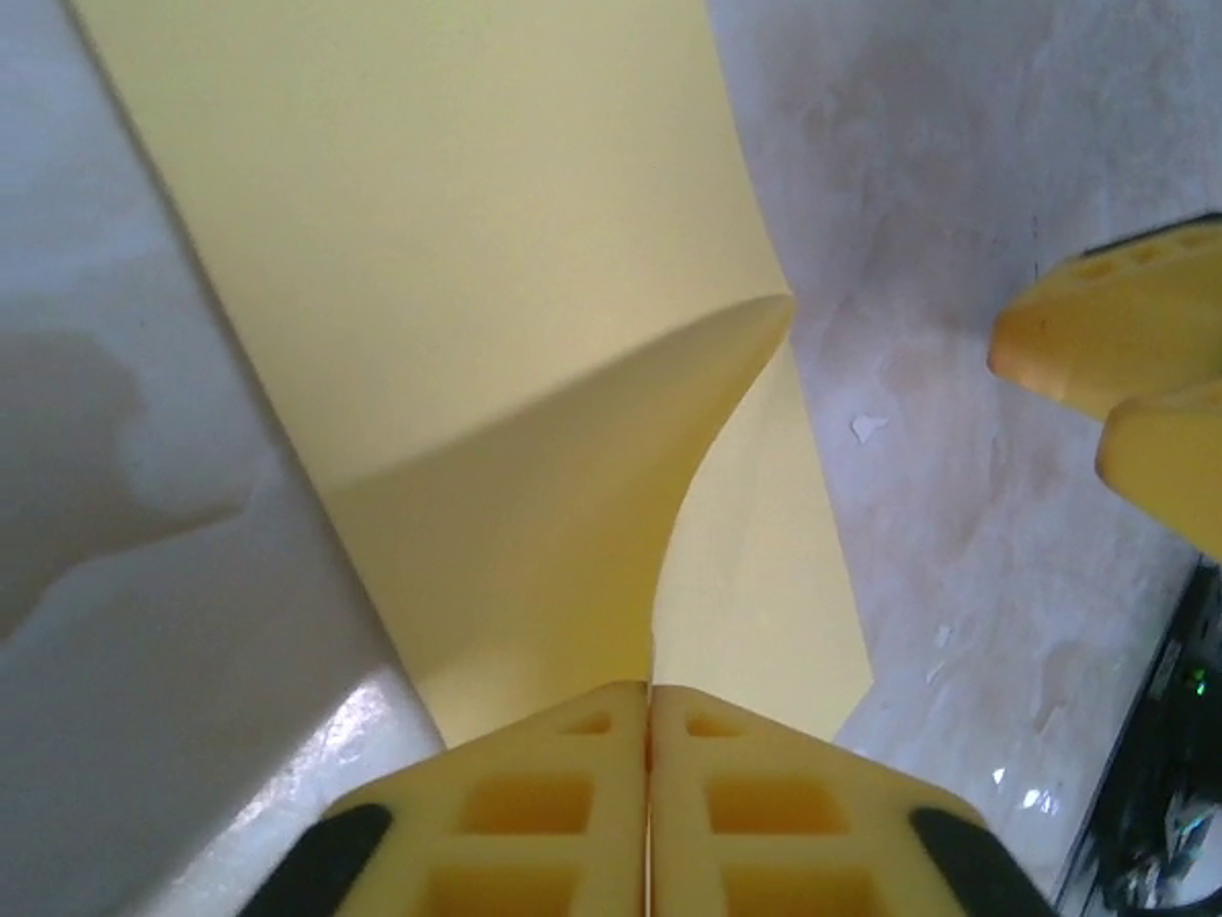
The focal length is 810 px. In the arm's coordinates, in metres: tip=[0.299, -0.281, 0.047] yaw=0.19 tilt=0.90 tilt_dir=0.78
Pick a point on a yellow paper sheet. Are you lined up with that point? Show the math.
Yellow paper sheet: pixel (443, 152)
Going straight down, the gripper lands at: (488, 668)
Error right in the picture ≈ -0.010 m
Error up in the picture ≈ 0.071 m
Picture right, in the arm's axes = (cos(yaw), sin(yaw)) = (cos(0.19), sin(0.19)) = (0.982, 0.189)
Picture up, in the arm's axes = (-sin(yaw), cos(yaw)) = (-0.189, 0.982)
Move = error right × picture right + error up × picture up = -0.010 × (0.982, 0.189) + 0.071 × (-0.189, 0.982) = (-0.023, 0.068) m
Goal = tip + move = (0.299, -0.281) + (-0.023, 0.068) = (0.276, -0.213) m
Length of the move = √((-0.023)² + 0.068²) = 0.072 m
Lined up (within 0.02 m)? 0.072 ≥ 0.02, so no
